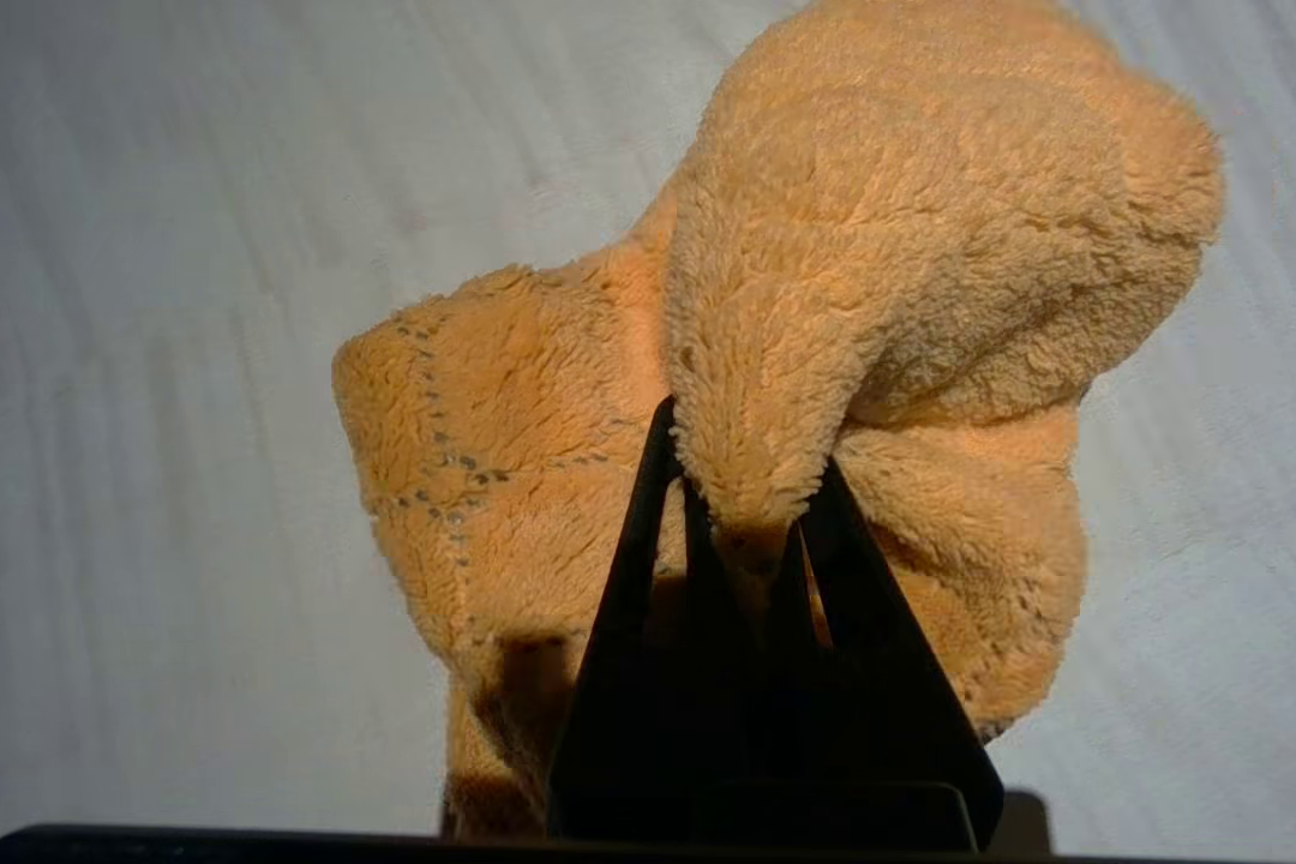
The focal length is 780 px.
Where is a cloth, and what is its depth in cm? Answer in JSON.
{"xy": [909, 240], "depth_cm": 9.6}
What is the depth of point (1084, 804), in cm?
15.1
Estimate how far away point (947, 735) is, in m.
0.071
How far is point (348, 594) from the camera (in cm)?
16.8
